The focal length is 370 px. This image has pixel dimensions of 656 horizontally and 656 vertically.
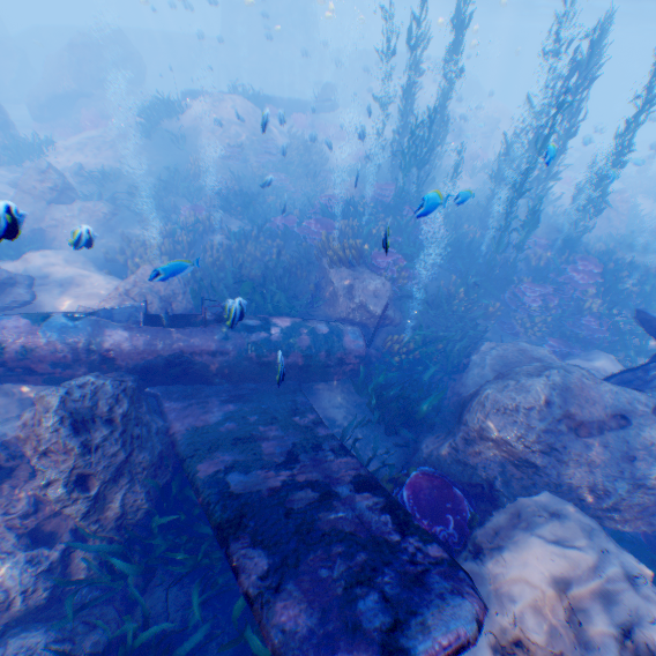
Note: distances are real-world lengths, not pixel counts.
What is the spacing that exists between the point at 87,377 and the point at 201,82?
143ft

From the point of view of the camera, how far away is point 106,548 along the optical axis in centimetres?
507

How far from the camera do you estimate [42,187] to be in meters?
12.6

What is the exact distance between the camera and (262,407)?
281 inches

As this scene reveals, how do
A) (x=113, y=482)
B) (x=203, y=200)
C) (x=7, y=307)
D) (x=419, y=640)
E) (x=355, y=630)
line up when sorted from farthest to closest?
(x=203, y=200)
(x=7, y=307)
(x=113, y=482)
(x=355, y=630)
(x=419, y=640)

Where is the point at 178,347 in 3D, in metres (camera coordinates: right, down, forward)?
(-2.86, 0.37, 7.19)

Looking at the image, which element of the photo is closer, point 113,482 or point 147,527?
point 113,482

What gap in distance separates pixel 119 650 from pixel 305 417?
3835 mm

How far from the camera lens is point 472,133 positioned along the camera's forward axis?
29.5 m

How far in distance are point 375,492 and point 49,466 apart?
164 inches

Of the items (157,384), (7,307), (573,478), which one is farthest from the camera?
(7,307)

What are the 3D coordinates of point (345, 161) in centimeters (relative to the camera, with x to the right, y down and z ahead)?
(127, -1136, 2530)

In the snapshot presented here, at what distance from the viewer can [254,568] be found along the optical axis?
364cm

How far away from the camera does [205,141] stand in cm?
1893

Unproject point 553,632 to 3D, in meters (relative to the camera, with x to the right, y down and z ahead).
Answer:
(2.39, 3.21, 3.80)

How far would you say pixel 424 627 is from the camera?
9.52ft

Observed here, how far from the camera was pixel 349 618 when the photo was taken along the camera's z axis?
309 cm

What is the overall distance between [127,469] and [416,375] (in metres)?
6.23

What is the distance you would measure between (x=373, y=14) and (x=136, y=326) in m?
92.7

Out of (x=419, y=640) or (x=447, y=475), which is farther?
(x=447, y=475)

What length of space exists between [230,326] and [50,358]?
10.7 ft

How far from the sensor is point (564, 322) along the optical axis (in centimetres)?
1162
